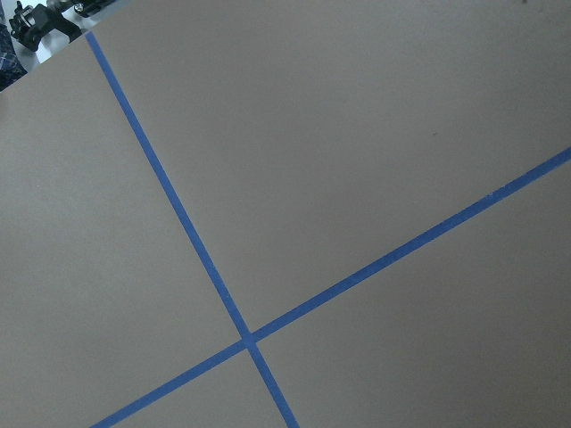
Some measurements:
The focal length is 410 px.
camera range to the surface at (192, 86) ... 446 mm.
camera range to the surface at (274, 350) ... 401 mm.
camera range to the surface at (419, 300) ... 383 mm.
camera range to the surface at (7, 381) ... 444 mm.
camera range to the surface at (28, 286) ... 453 mm.
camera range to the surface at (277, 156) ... 422 mm.
